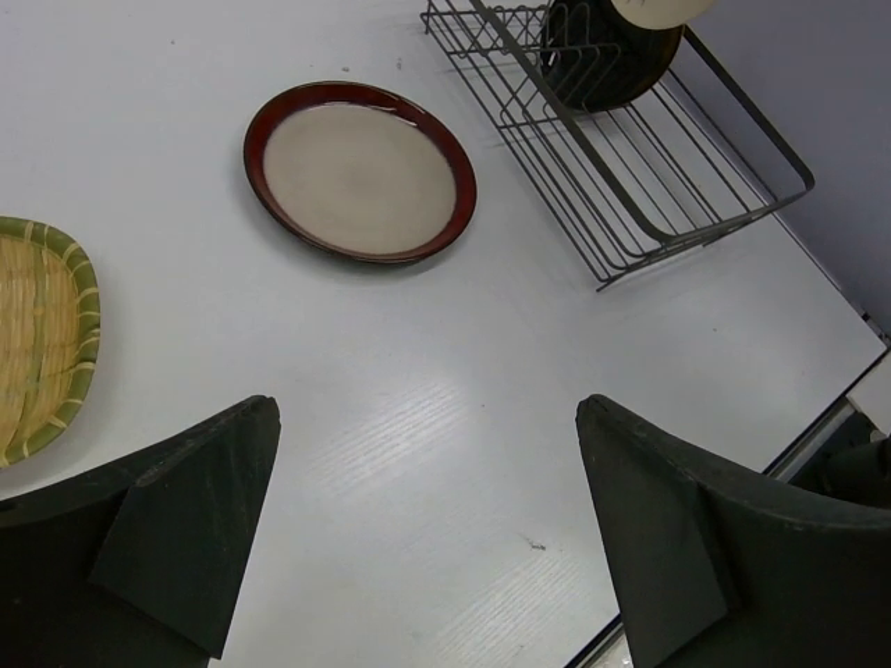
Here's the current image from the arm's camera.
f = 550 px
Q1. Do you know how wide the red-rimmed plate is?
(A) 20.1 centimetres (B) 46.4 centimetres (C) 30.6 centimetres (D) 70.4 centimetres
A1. A

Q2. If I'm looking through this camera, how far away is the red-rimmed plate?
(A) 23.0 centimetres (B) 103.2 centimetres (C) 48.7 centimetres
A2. C

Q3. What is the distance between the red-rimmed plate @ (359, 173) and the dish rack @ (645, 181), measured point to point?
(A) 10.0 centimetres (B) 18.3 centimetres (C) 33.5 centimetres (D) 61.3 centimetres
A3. C

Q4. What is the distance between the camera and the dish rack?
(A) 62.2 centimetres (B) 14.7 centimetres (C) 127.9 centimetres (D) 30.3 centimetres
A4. A

